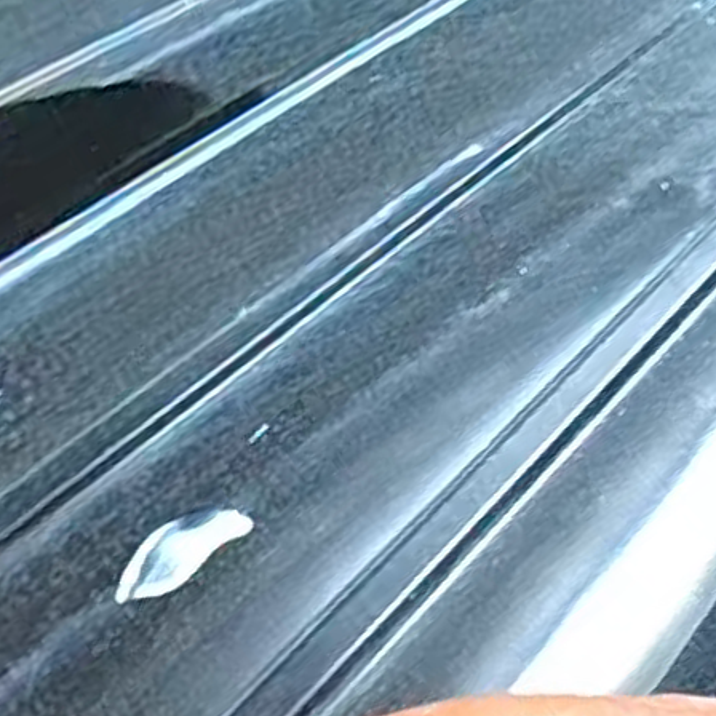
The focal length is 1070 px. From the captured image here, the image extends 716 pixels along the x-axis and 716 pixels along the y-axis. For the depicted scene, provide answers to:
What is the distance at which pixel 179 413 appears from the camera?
556 millimetres

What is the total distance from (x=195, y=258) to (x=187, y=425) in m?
0.136

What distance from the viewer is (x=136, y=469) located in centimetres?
53.4

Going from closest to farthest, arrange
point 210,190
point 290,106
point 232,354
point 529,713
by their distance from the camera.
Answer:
point 529,713 < point 232,354 < point 210,190 < point 290,106

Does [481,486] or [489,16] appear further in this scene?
[489,16]

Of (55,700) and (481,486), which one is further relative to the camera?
(481,486)

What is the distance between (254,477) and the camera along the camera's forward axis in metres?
0.524

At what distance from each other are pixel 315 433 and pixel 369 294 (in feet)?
0.326

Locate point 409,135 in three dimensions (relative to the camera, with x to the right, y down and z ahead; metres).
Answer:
(0.036, -0.144, 0.732)

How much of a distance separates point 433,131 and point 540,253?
0.146 m

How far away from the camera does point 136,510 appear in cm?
51.6

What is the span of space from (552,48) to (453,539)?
45.3 cm

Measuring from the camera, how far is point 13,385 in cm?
58.5

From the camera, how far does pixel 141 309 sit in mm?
619

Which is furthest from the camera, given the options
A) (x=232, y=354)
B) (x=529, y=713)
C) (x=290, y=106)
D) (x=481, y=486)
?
(x=290, y=106)

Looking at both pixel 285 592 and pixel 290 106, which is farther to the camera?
pixel 290 106

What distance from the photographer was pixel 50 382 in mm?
583

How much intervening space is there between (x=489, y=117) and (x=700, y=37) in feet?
0.553

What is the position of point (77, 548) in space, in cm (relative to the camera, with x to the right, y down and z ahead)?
(-12.6, 8.7, 50.3)

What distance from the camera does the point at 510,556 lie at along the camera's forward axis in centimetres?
47.4

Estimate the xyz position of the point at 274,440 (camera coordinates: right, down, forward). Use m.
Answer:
(-0.041, 0.041, 0.539)

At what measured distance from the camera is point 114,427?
0.556 metres

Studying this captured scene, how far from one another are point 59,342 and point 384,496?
0.206 meters
